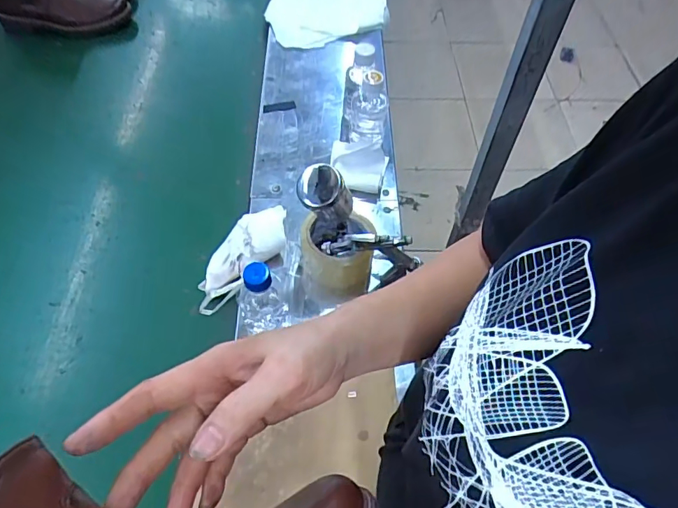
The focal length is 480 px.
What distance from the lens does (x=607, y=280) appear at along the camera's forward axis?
223mm

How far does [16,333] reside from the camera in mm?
654

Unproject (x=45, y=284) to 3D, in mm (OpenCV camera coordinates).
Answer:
(-431, 44, 708)

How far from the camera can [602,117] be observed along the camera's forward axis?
6.819 ft

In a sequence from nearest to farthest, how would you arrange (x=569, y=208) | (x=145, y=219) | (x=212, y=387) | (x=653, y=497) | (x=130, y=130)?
(x=653, y=497)
(x=569, y=208)
(x=212, y=387)
(x=145, y=219)
(x=130, y=130)

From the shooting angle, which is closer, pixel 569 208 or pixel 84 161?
pixel 569 208

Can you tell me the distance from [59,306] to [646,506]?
72.2 centimetres

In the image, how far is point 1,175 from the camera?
848mm

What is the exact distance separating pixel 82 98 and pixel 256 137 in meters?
0.368

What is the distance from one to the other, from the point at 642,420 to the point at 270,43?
3.427 feet

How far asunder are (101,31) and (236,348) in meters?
1.140

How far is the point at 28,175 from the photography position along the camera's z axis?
0.851 m

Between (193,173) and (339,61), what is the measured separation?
0.366m

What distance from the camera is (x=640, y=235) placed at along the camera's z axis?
0.711 ft

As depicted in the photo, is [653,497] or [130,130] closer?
[653,497]

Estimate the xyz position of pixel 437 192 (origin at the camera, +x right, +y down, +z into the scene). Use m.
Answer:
(0.359, -0.223, 1.753)

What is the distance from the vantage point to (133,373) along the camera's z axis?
62.7cm

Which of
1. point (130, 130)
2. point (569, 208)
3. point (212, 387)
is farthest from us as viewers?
point (130, 130)

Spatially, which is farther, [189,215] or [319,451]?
[189,215]

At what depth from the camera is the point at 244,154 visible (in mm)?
885

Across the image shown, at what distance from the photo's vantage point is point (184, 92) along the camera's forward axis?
3.364ft

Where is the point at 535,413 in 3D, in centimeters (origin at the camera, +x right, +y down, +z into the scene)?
(9.0, 7.3, 22.1)

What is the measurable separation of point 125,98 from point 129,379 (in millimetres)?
596
